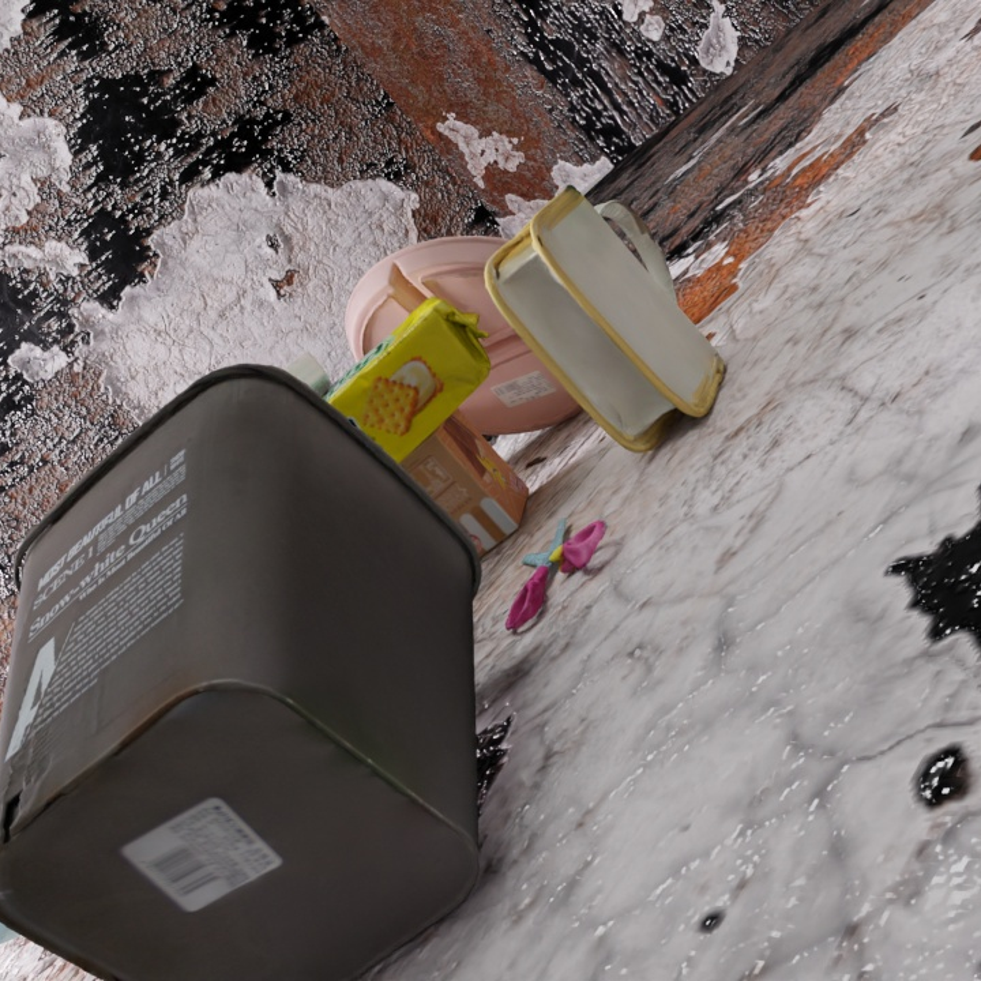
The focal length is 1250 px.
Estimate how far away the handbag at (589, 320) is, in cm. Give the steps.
Endpoints: (539, 212), (702, 416)
Actual size: about 17.5 cm
Size in pixels = sqrt((702 - 539)^2 + (416 - 212)^2) = 261 px
Distance from the camera = focal length * actual size / size in pixels = 1250 * 17.5 / 261 = 83.8 cm
